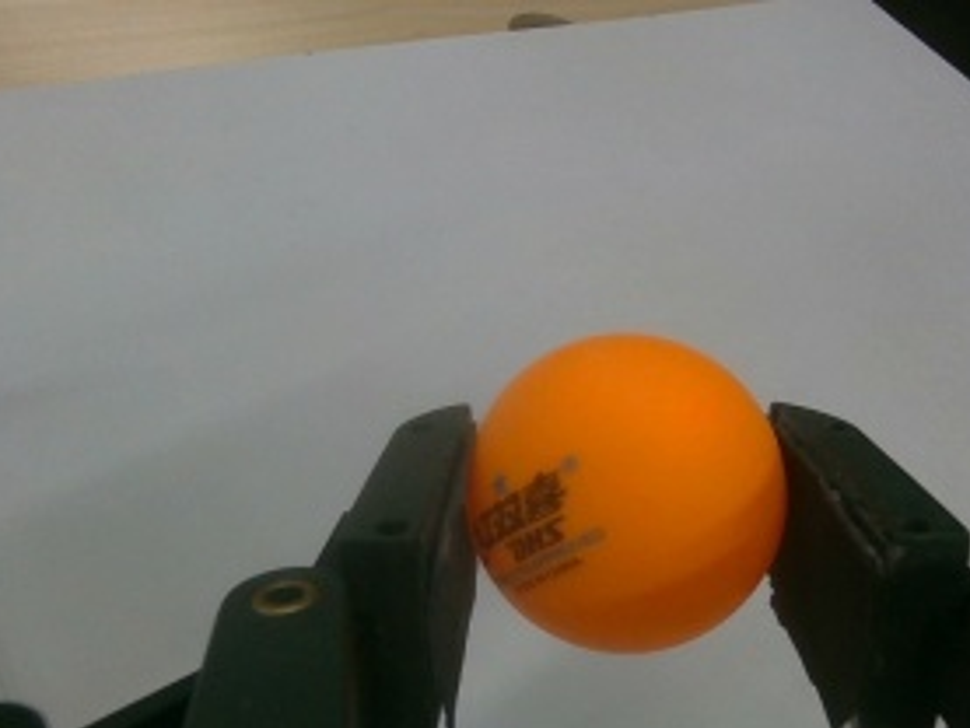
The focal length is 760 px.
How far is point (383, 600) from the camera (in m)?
0.07
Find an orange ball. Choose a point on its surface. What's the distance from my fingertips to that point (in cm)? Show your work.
Where the fingertips would meet: at (615, 463), depth ~ 11.2 cm
Orange ball: at (625, 505), depth ~ 7.0 cm
Forward = object depth - fingertip depth = 7.0 - 11.2 = -4.2 cm
Right of the fingertips ~ -0.3 cm
Down from the fingertips ~ 0.1 cm
Straight-line distance = sqrt(forward**2 + right**2 + down**2) = sqrt((-4.2)**2 + (-0.3)**2 + 0.1**2) = 4.2 cm
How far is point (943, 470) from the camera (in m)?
0.27
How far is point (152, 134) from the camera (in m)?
0.26
